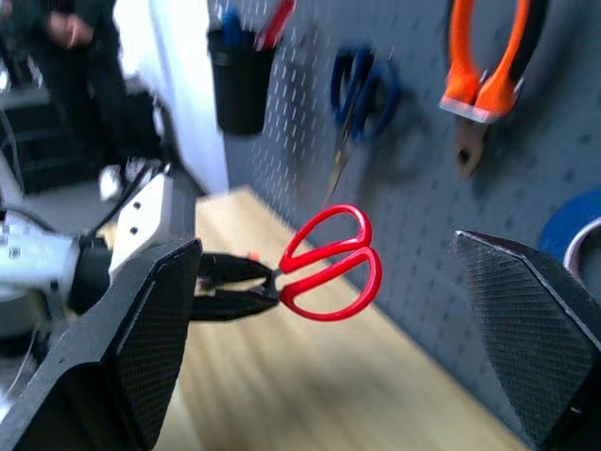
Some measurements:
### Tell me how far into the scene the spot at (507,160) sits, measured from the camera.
25.9 cm.

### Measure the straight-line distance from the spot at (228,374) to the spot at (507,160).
32.0 cm.

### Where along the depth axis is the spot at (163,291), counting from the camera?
7.6 cm.

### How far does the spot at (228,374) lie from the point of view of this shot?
38.0 cm.

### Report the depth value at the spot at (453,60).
23.1 cm.

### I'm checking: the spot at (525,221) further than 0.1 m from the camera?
Yes.

